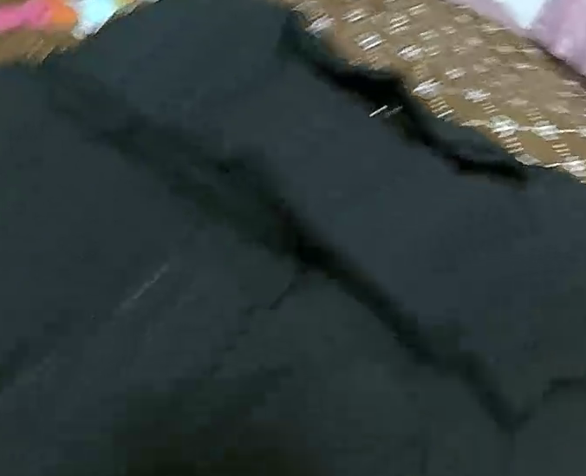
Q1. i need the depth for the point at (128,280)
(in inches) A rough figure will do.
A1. 11 inches

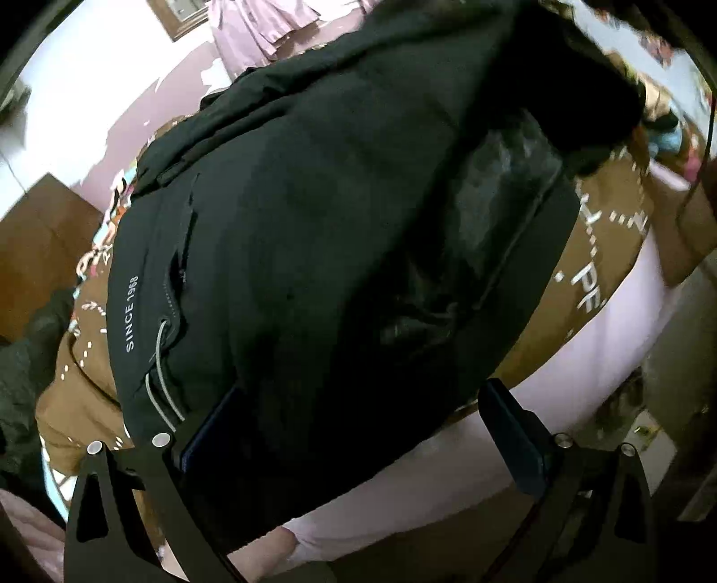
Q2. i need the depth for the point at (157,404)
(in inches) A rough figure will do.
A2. 4 inches

